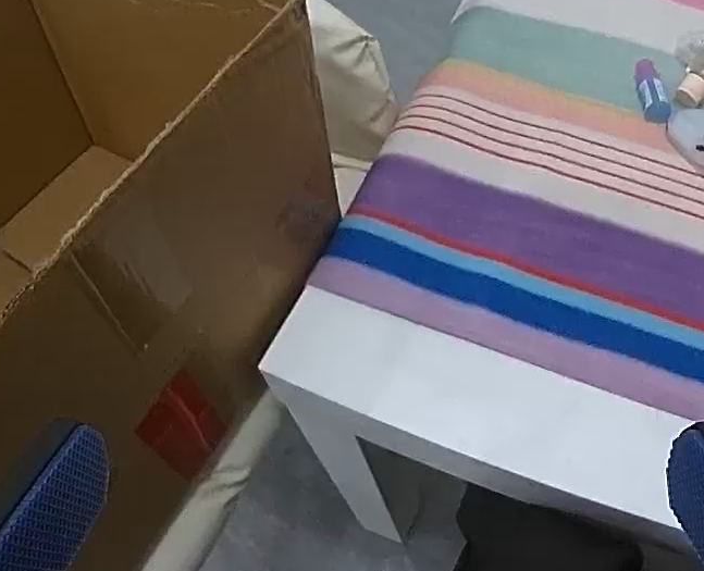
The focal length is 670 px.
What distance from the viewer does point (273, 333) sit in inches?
16.11

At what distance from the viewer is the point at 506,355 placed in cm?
35.7

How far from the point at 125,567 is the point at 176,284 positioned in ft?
0.61

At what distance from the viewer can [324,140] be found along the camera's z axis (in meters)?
0.37

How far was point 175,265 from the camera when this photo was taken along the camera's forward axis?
283 millimetres

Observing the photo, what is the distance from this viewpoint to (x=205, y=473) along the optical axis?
15.60 inches

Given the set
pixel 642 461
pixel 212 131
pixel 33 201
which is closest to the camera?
pixel 212 131

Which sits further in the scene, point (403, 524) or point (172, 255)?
point (403, 524)

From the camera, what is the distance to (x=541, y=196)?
16.17 inches

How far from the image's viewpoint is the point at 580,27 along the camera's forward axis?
0.50 metres

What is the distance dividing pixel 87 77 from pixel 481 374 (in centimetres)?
36.3

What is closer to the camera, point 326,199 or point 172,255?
point 172,255

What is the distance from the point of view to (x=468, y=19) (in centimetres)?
52.5

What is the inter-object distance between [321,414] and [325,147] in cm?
15.8

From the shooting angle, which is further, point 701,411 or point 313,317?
point 313,317

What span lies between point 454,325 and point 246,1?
208 millimetres

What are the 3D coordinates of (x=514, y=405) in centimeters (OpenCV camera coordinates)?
(8.5, 6.4, 34.2)

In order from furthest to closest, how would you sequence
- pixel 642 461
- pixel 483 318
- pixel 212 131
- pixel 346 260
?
pixel 346 260
pixel 483 318
pixel 642 461
pixel 212 131

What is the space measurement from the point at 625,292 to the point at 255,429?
0.25 meters

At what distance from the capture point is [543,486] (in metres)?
0.32

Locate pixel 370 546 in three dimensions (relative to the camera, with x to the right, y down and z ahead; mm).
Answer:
(19, 310, 749)

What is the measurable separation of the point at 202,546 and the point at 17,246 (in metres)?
0.27

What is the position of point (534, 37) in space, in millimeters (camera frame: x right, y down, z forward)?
(146, -198, 496)
